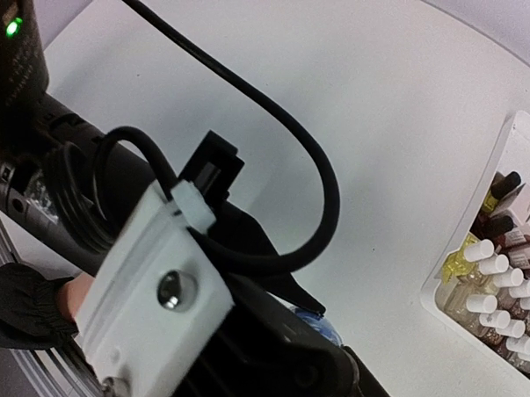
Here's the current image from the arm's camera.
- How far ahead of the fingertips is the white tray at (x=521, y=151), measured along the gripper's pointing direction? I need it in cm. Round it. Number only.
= 22
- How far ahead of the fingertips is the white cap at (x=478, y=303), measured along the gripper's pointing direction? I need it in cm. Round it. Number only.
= 9
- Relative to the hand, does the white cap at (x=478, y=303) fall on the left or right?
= right
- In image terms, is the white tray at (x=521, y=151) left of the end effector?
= no
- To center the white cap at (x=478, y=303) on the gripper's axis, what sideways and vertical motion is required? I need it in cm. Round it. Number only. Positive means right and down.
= 18, 7
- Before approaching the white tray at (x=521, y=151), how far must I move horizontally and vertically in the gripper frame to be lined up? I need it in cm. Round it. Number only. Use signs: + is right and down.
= 33, -3
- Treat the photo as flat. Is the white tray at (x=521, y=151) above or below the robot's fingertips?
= above
